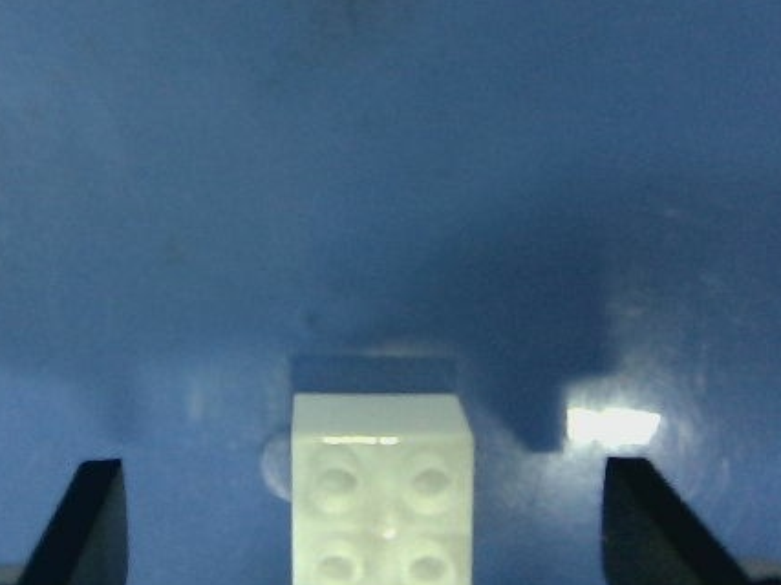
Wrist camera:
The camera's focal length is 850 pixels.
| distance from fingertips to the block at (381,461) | 1.1 cm. |
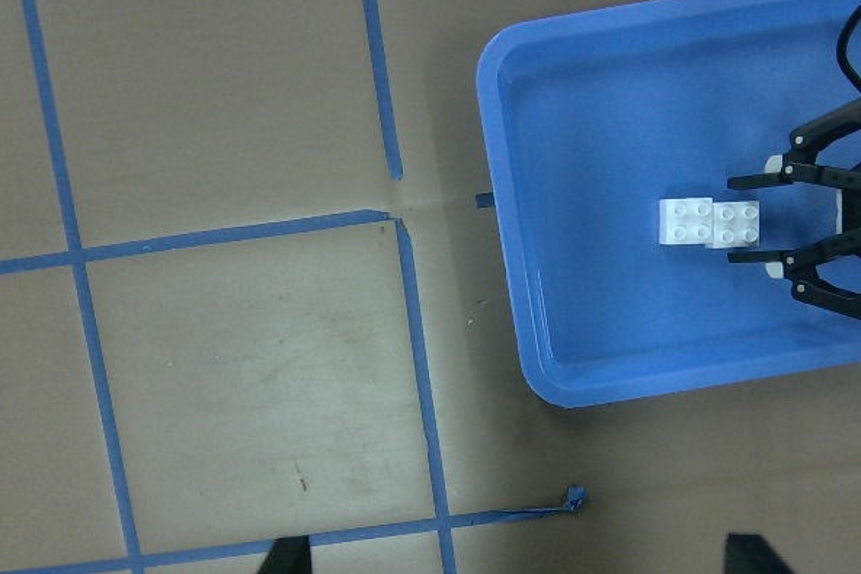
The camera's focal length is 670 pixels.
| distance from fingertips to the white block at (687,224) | 36.1 cm. |
